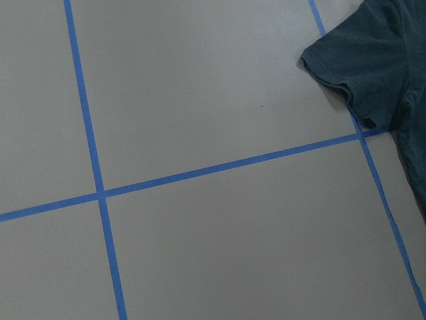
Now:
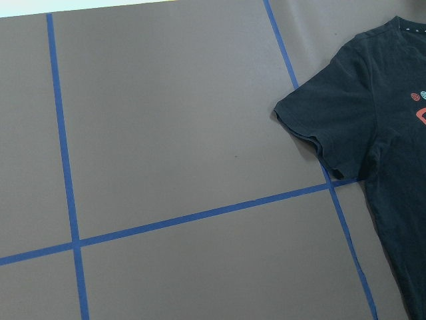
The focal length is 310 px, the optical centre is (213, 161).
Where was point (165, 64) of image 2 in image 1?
[184, 10]
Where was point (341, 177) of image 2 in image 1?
[373, 125]
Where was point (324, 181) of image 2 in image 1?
[354, 131]
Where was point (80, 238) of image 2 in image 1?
[105, 189]
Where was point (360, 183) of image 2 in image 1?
[392, 133]
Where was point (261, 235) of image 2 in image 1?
[290, 186]
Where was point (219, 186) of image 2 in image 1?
[245, 136]
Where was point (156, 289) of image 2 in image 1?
[184, 239]
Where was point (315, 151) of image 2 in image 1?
[344, 100]
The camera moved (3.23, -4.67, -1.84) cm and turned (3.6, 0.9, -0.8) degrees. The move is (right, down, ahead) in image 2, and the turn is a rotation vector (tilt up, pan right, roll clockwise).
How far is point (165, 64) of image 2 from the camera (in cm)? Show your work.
Same point in image 1: (184, 10)
Lens distortion: small
With the camera's turn undone = (184, 10) rotated by (-3.6, -0.9, 0.8) degrees = (182, 33)
Disparity in y = 33 - 64 = -31 px
Pixels from centre = 33 - 161 = -128 px
Depth = (focal length * move down - pixels from centre * move ahead) / disparity = (310 * (-4.67) - (-128) * (-1.84)) / (-31) = (-1447.7 - 235.52) / (-31) = -1683.22 / (-31) = 54.3 cm
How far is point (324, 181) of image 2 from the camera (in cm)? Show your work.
Same point in image 1: (354, 131)
Lens distortion: small
With the camera's turn undone = (354, 131) rotated by (-3.6, -0.9, 0.8) degrees = (348, 153)
Disparity in y = 153 - 181 = -28 px
Pixels from centre = 153 - 161 = -8 px
Depth = (focal length * move down - pixels from centre * move ahead) / disparity = (310 * (-4.67) - (-8) * (-1.84)) / (-28) = (-1447.7 - 14.72) / (-28) = -1462.42 / (-28) = 52.2 cm
